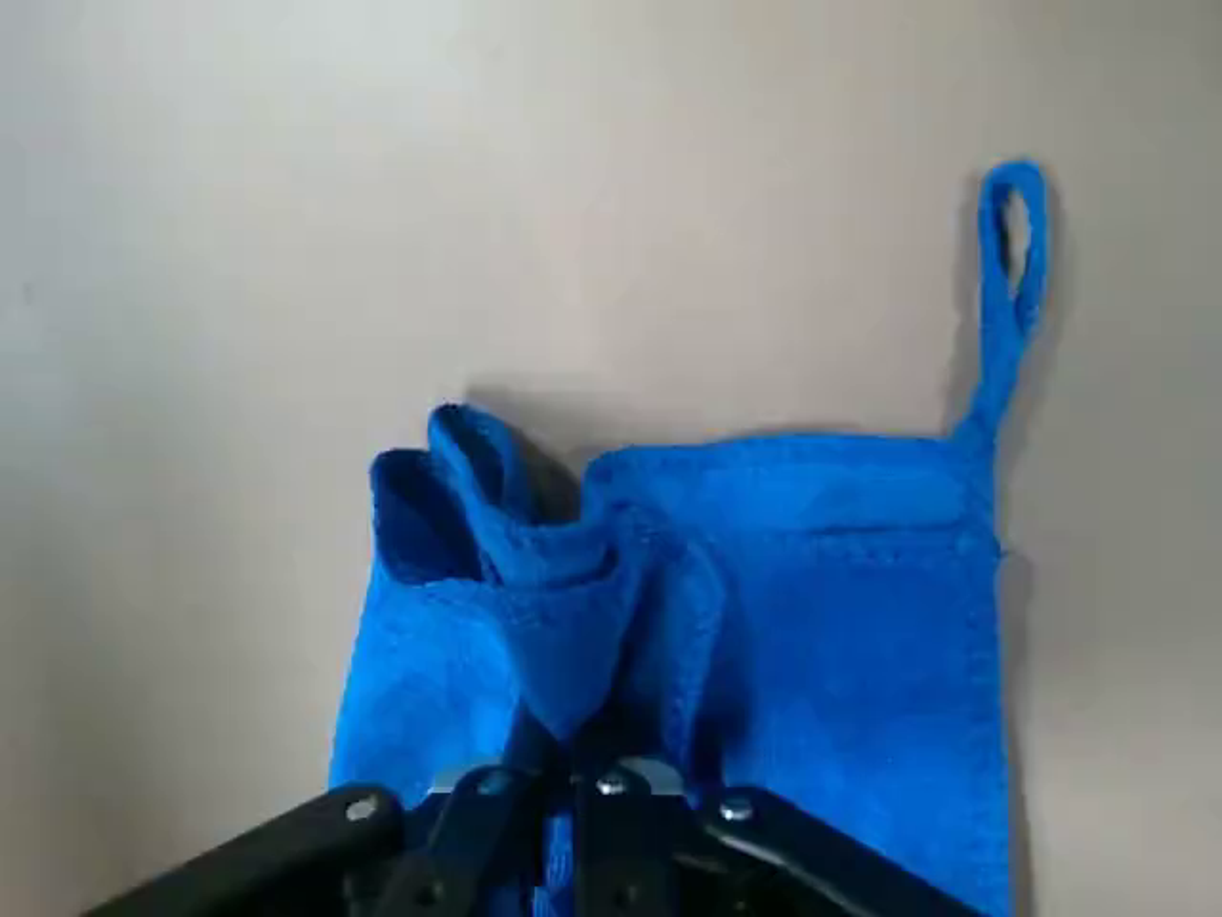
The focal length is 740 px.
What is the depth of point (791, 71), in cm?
13.4
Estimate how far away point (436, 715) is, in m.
0.154
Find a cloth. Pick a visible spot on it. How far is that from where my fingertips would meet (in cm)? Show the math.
Where the fingertips would meet: pixel (573, 720), depth ~ 15.6 cm
Cloth: pixel (774, 600), depth ~ 14.4 cm
Ahead = object depth - fingertip depth = 14.4 - 15.6 = -1.2 cm
Right of the fingertips ~ 4.0 cm
Down from the fingertips ~ -2.7 cm
Straight-line distance = sqrt(ahead**2 + right**2 + down**2) = sqrt((-1.2)**2 + 4.0**2 + (-2.7)**2) = 5.0 cm
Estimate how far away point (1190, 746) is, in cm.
12.1
